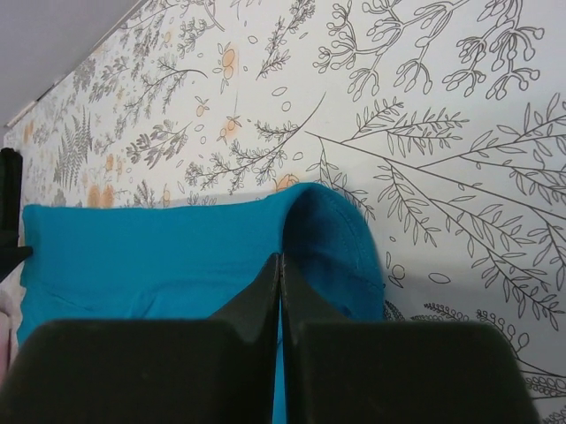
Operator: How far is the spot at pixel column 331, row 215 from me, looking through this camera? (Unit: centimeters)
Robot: 16 cm.
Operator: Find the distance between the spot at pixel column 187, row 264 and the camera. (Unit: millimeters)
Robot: 249 mm.
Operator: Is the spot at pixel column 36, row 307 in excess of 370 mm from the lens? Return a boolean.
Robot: True
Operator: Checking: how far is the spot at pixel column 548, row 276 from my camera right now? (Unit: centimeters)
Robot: 11 cm.
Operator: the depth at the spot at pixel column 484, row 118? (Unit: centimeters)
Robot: 12 cm.
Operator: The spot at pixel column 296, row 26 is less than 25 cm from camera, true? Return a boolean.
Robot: True
